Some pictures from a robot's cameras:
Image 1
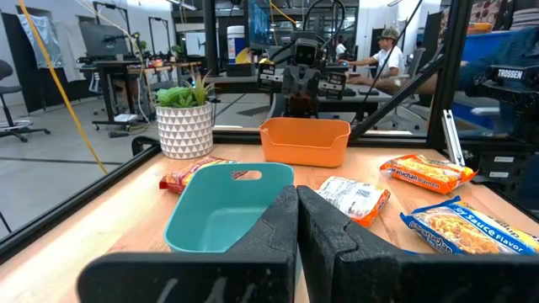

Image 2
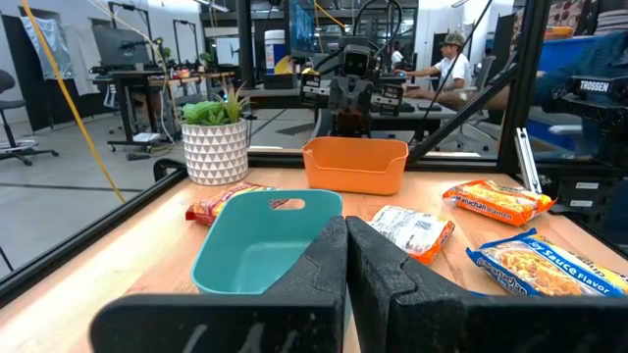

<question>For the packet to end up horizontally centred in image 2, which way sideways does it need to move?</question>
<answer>Left.</answer>
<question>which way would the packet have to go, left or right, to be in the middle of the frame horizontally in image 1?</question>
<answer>Left.</answer>
